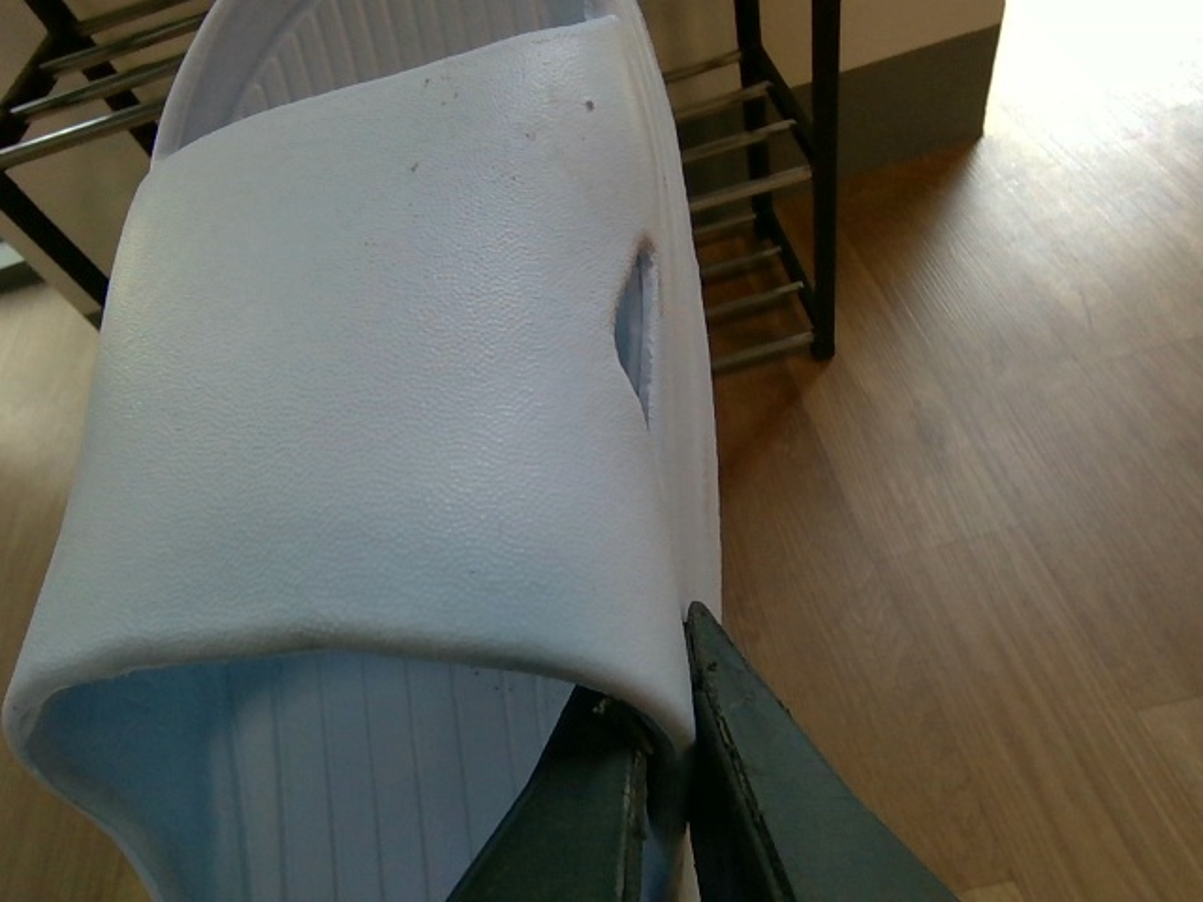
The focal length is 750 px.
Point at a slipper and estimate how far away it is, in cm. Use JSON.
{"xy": [395, 497], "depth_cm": 7.1}
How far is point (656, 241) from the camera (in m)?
0.099
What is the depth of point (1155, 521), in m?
0.548
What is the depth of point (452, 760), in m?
0.125
